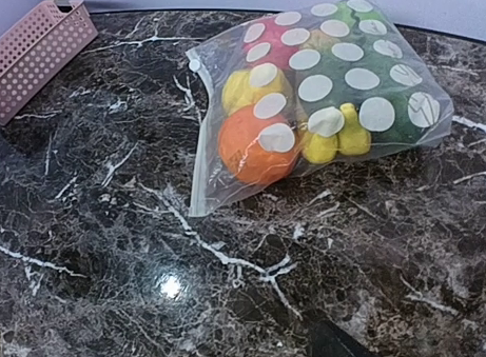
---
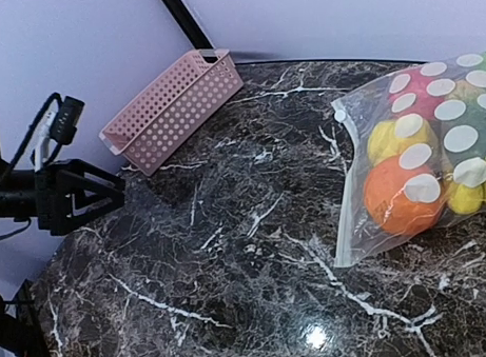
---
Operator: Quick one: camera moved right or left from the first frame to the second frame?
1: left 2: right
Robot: 1
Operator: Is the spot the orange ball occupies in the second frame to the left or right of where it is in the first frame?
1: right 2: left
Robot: 1
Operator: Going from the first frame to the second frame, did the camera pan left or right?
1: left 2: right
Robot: 1
